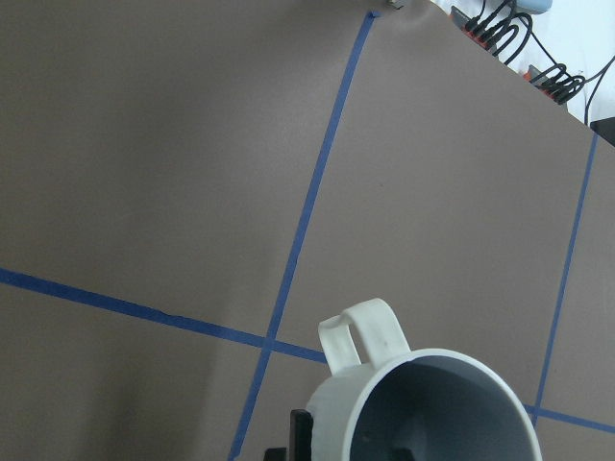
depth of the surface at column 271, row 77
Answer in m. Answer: 0.413 m
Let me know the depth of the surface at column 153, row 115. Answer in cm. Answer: 36.6 cm
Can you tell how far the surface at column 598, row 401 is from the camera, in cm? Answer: 63.6 cm
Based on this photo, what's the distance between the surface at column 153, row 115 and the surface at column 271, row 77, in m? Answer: 0.115 m
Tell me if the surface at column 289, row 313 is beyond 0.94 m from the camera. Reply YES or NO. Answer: NO
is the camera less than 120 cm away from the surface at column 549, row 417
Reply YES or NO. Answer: YES
